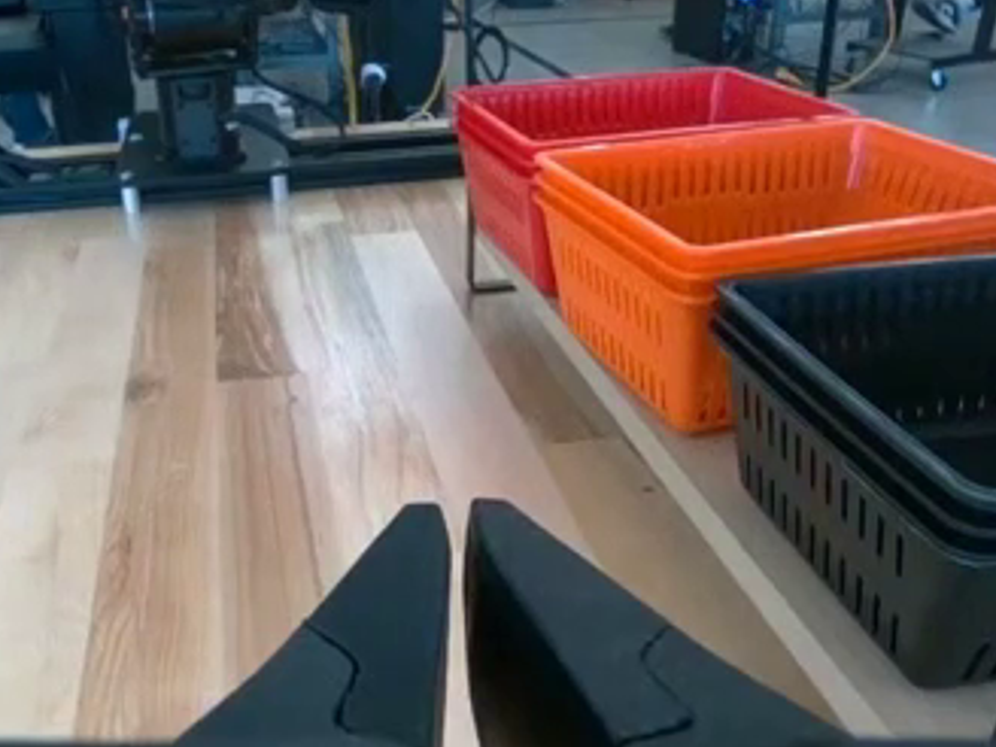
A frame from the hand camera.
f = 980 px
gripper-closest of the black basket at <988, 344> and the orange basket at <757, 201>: the black basket
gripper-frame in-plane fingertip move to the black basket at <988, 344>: right by 19.3 cm, down by 4.6 cm
